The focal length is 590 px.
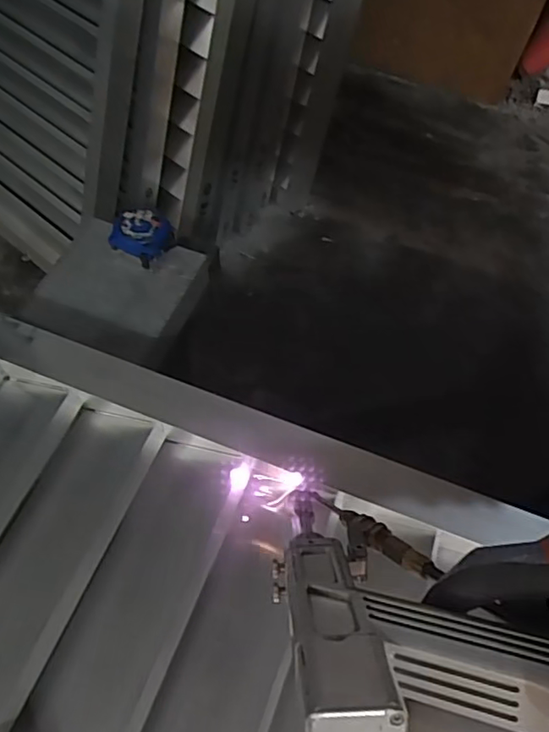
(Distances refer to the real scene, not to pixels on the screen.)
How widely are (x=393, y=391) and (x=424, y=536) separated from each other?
869 millimetres

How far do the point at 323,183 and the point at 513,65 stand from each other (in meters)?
0.657

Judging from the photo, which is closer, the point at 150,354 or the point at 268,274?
the point at 150,354

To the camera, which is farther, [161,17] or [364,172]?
[364,172]

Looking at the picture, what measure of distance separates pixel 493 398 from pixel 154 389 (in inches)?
39.27

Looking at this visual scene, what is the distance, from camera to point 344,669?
9.66 inches

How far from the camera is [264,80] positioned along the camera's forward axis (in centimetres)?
127.8

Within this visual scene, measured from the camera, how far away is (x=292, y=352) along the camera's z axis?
1358 mm

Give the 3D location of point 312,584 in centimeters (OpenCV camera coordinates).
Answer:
(2.0, 11.4, 30.7)

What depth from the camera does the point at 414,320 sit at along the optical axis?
4.601 feet

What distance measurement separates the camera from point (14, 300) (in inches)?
55.14

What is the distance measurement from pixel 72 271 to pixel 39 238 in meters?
0.821

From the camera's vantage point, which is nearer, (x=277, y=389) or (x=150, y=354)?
(x=150, y=354)

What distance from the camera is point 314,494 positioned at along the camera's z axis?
454 mm

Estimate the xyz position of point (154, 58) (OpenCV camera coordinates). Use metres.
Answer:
(-0.233, -0.596, 1.134)

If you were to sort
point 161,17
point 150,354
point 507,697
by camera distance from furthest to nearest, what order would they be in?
point 161,17, point 150,354, point 507,697

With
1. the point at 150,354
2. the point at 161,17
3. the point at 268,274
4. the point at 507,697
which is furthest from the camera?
the point at 268,274

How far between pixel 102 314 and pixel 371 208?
1.102 metres

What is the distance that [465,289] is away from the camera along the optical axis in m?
1.447

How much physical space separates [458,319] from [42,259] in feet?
3.290

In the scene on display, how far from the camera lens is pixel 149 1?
3.477 feet

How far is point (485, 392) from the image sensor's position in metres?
1.305

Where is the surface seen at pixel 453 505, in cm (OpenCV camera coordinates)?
(13.7, 10.6, 45.0)
